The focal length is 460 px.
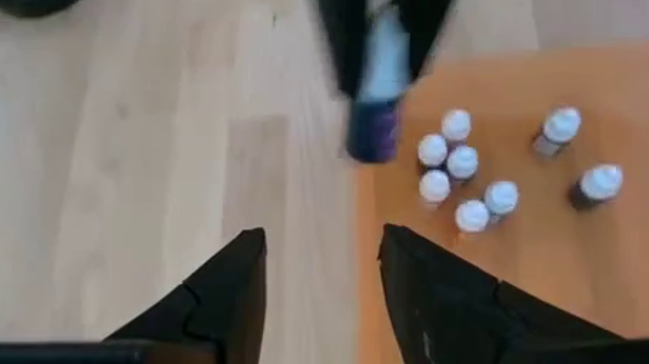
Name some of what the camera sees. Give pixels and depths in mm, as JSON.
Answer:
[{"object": "small purple food coloring bottle", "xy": [378, 96], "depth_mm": 152}]

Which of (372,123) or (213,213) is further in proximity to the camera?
(213,213)

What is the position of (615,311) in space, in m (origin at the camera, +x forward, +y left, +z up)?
(0.290, -0.168, -0.075)

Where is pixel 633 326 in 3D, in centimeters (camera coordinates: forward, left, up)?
(28.6, -17.6, -8.2)

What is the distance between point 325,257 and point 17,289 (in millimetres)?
246

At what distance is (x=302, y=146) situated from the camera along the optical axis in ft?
1.144

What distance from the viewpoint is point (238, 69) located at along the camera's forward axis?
1.241 ft

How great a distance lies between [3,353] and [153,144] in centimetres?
35.7

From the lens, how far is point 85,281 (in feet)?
1.116

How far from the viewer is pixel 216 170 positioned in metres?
0.353

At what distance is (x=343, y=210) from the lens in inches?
12.98

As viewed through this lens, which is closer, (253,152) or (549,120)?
(549,120)

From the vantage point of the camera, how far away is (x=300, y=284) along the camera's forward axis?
31.8 centimetres

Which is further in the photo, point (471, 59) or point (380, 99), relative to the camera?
point (471, 59)

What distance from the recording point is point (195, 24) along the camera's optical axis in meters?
0.400

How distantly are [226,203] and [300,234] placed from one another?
6.2cm

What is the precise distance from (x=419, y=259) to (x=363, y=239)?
236 mm

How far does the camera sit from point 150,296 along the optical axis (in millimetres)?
330
